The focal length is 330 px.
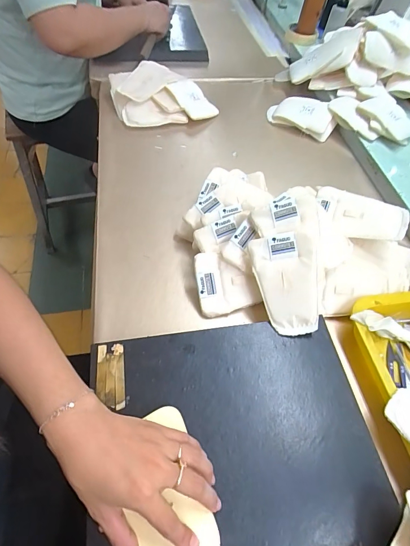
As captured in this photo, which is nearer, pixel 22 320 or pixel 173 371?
pixel 22 320

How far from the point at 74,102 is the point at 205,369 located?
2.730ft

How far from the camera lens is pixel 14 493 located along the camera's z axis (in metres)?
0.337

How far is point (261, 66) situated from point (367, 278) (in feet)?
2.325

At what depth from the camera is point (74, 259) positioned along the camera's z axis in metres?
1.323

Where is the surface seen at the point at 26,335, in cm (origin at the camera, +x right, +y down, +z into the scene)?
(-17.2, 6.0, 31.6)

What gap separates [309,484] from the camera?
0.339 metres

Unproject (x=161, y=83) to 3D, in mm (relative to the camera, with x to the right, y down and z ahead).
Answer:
(-93, -408, 707)

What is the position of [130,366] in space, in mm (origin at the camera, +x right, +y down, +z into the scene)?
(-89, 112, 392)

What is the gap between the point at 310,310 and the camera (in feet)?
1.379

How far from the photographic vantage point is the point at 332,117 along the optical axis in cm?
70.7

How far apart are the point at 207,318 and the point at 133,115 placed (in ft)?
1.566

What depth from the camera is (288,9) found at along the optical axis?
1.102 m

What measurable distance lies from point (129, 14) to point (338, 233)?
0.728 m

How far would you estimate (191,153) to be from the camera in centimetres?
65.5

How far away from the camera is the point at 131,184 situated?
598 millimetres

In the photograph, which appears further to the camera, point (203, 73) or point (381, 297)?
point (203, 73)

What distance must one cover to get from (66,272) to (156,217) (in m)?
0.934

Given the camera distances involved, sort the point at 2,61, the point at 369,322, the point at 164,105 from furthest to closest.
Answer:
the point at 2,61
the point at 164,105
the point at 369,322

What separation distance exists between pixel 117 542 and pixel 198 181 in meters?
0.514

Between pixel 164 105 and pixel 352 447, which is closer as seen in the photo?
pixel 352 447

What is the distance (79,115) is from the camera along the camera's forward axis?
34.89 inches

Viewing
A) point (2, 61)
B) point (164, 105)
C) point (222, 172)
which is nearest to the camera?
point (222, 172)
